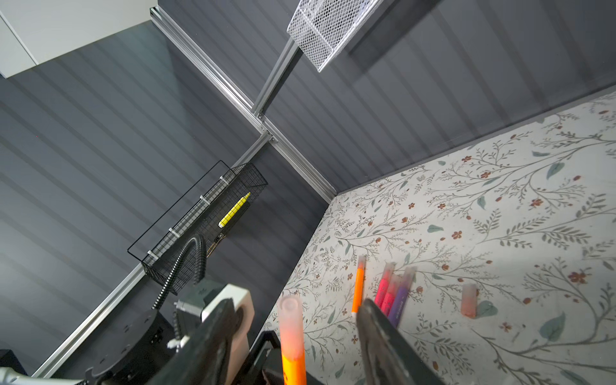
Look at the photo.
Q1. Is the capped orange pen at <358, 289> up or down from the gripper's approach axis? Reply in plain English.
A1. You'd move down.

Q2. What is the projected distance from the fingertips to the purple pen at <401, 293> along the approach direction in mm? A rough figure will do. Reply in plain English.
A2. 187 mm ahead.

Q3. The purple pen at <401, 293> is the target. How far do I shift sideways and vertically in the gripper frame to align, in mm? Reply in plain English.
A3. It's 180 mm right and 225 mm down.

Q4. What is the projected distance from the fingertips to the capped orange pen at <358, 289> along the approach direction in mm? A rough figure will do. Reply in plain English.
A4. 244 mm ahead.

